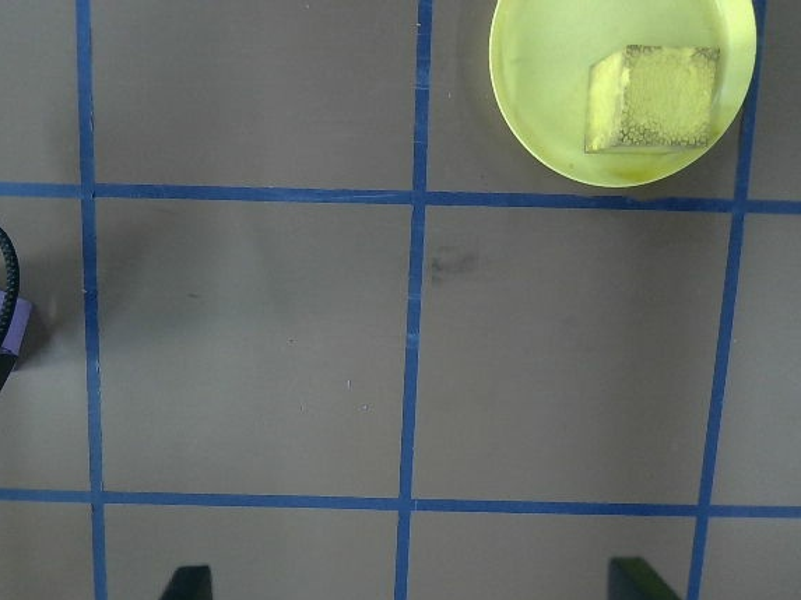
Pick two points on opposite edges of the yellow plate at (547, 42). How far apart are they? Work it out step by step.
True size ~ 17.3 cm
Edge pixels: (495, 93), (745, 93)
Size in the image = 745 - 495 = 250 px
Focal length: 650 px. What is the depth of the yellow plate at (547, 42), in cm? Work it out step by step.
Distance from the camera = focal length * true size / size in the image = 650 * 17.3 / 250 = 45.0 cm
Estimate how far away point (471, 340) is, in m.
0.494
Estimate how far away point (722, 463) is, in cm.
51.1
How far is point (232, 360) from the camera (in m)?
0.496
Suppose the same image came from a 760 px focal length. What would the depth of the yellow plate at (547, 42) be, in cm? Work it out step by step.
Distance from the camera = focal length * true size / size in the image = 760 * 17.3 / 250 = 52.6 cm
